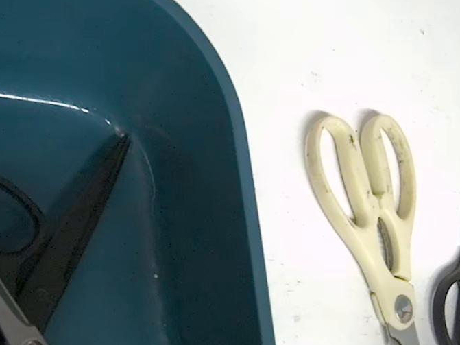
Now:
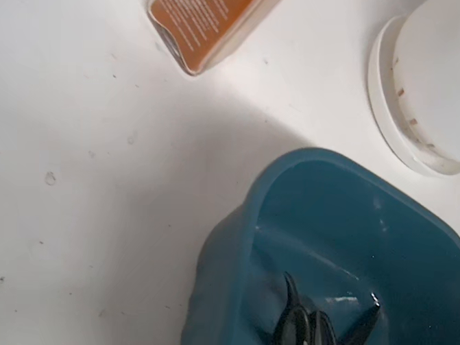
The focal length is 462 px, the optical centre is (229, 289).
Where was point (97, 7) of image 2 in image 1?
out of view
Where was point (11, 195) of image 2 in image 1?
out of view
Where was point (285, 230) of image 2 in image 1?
out of view
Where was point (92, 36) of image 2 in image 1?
out of view
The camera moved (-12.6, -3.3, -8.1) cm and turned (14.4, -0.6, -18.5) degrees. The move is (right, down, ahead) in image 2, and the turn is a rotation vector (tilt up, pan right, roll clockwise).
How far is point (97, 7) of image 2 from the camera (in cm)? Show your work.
Match in image 1: out of view, so can't triangulate
Estimated depth ≈ 23.1 cm
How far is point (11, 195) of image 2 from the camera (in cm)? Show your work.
Match in image 1: out of view, so can't triangulate
Estimated depth ≈ 19.5 cm
